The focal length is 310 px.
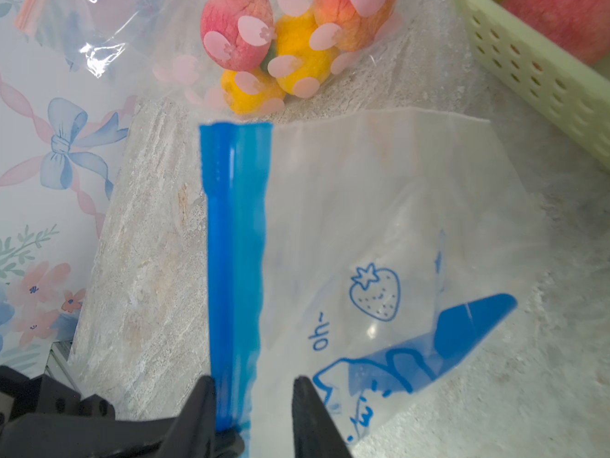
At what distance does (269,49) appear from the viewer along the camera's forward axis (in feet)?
0.783

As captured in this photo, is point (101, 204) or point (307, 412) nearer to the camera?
point (307, 412)

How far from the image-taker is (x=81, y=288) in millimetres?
534

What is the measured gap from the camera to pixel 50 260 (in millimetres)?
481

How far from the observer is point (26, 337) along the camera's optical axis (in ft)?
1.562

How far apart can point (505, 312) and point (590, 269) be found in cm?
4.9

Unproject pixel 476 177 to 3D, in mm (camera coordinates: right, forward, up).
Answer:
(118, 240, 35)

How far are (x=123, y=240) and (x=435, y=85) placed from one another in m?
0.445

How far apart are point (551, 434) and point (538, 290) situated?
7.5 cm

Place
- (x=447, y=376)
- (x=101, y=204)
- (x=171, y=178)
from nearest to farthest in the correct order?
(x=447, y=376)
(x=171, y=178)
(x=101, y=204)

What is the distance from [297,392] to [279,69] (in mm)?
234

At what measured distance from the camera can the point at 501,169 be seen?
234 mm

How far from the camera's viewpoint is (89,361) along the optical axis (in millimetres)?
445

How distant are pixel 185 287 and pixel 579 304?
0.342 meters

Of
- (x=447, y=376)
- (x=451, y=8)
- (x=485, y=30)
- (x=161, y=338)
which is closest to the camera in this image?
(x=485, y=30)

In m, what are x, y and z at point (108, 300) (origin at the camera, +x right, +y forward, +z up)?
(-0.306, 0.441, -0.103)

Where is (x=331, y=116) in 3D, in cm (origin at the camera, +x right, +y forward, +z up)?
(2.2, 30.1, 10.1)

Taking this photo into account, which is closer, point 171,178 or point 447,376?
point 447,376

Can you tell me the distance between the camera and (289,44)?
0.236 meters

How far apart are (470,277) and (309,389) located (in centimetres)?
18.4

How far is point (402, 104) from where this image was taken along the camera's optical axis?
27.3 cm

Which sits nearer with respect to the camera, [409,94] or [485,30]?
[485,30]

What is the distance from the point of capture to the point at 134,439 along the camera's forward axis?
0.337 feet
